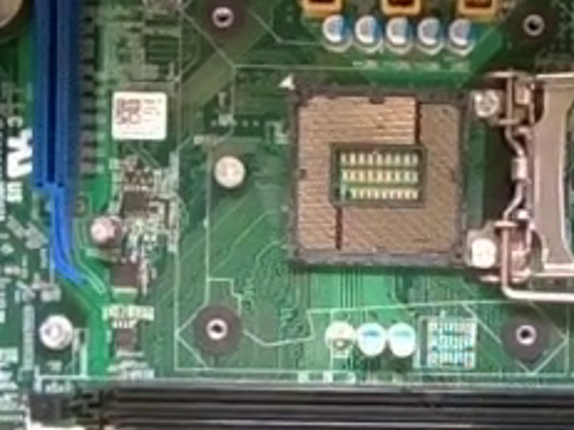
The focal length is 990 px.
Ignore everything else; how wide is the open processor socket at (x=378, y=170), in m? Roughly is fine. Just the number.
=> 0.04
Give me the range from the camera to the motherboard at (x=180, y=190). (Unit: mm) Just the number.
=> 240
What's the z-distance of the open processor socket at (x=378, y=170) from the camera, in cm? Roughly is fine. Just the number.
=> 24
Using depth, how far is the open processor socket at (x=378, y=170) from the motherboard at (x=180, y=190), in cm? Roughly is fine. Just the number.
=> 5
